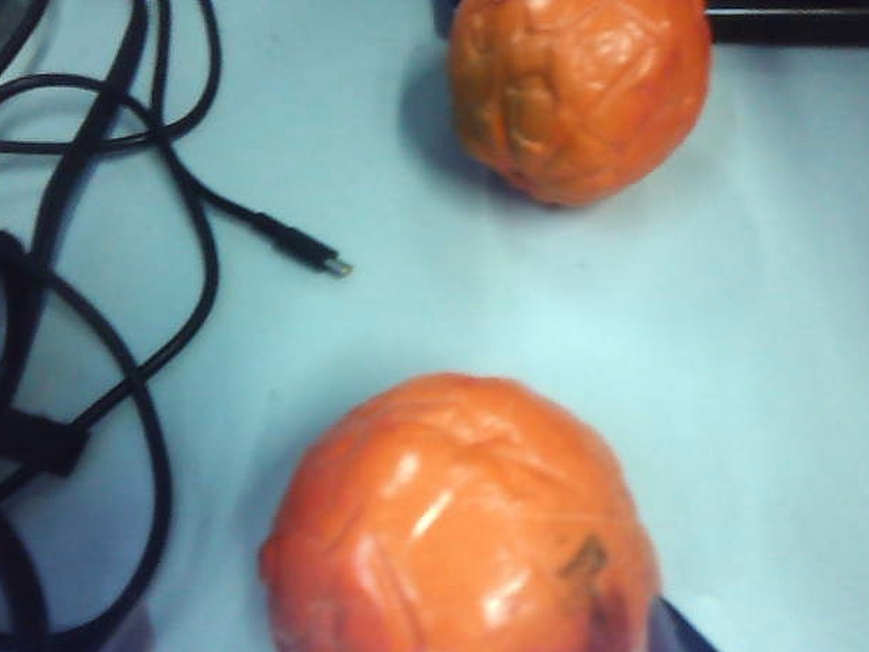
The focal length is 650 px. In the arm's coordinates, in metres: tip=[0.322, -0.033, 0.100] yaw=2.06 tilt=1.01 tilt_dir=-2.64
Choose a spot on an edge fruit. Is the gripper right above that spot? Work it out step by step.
Edge fruit: at (460, 539)
Where the gripper would land: (397, 612)
Error right in the picture ≈ 0.010 m
Error up in the picture ≈ 0.010 m
Picture right, in the arm's axes = (cos(yaw), sin(yaw)) = (cos(2.06), sin(2.06)) = (-0.470, 0.883)
Picture up, in the arm's axes = (-sin(yaw), cos(yaw)) = (-0.883, -0.470)
Move = error right × picture right + error up × picture up = 0.010 × (-0.470, 0.883) + 0.010 × (-0.883, -0.470) = (-0.014, 0.004) m
New position = tip + move = (0.322, -0.033) + (-0.014, 0.004) = (0.308, -0.029) m
Distance to move = √((-0.014)² + 0.004²) = 0.015 m
Lined up (within 0.02 m)? 0.015 < 0.02, so yes
